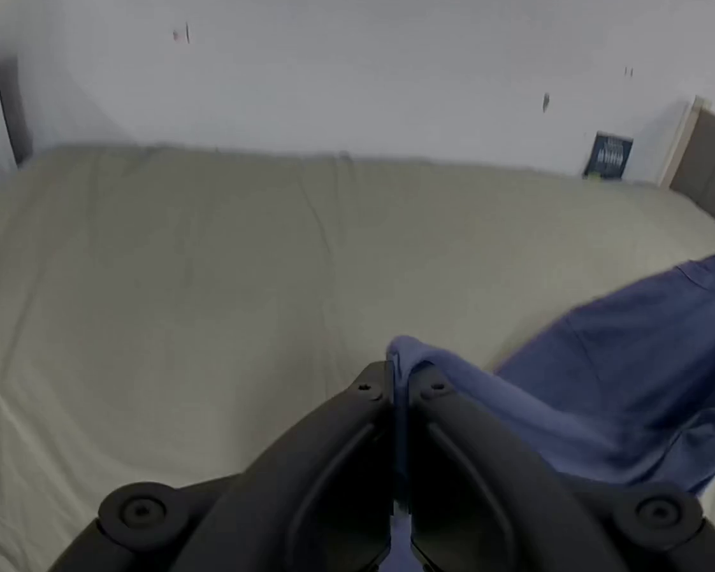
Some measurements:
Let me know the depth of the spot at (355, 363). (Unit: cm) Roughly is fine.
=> Approx. 42cm.
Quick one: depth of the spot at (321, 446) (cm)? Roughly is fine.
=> Approx. 7cm.
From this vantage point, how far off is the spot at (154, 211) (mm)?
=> Approx. 589mm.
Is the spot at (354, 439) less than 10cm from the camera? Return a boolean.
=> True
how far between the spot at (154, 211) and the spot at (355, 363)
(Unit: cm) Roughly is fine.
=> Approx. 45cm.
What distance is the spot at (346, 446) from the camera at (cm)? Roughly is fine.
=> Approx. 8cm.
